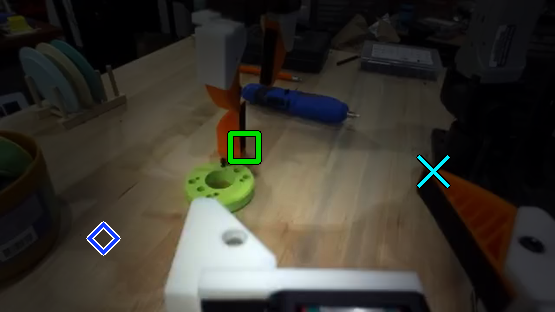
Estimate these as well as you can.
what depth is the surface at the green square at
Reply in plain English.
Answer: I'd estimate 0.478 metres.
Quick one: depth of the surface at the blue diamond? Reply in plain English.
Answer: It's about 0.345 metres away.
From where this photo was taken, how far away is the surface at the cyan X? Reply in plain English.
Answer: 0.182 metres.
